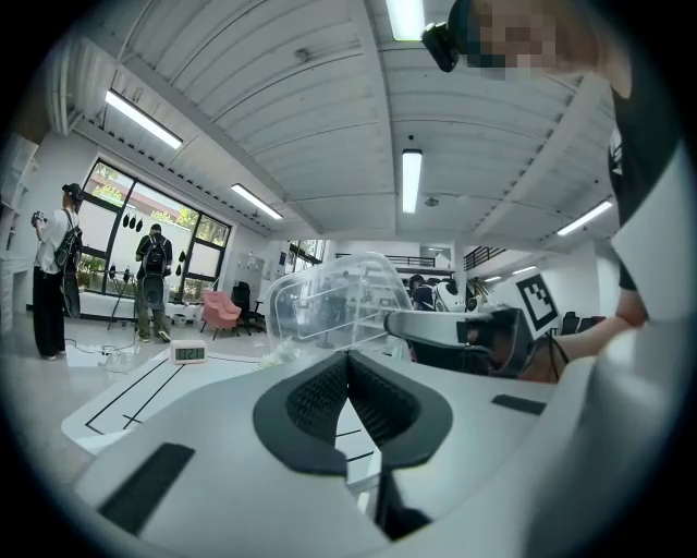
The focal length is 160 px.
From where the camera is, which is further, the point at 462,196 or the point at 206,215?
the point at 206,215

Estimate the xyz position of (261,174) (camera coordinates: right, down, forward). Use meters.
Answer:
(-1.366, -1.597, 2.216)

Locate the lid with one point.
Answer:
(327, 292)

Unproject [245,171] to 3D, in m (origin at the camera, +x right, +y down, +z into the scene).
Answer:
(-1.539, -1.561, 2.009)

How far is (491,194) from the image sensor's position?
1.951 meters

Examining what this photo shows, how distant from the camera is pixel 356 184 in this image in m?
2.427

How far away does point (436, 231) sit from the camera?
3.490m

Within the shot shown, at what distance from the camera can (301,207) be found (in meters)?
3.284

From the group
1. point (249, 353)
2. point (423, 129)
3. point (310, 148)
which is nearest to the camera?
point (423, 129)

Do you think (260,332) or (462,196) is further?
(260,332)

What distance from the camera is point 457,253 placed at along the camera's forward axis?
3.325 m

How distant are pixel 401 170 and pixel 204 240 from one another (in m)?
4.317

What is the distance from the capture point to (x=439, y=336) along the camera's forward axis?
0.133 m

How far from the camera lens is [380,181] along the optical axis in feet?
7.458

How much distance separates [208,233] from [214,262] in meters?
0.710

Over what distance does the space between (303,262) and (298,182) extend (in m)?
2.904

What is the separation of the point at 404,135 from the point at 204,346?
237.2 cm

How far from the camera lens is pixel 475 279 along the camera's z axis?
15.956 feet
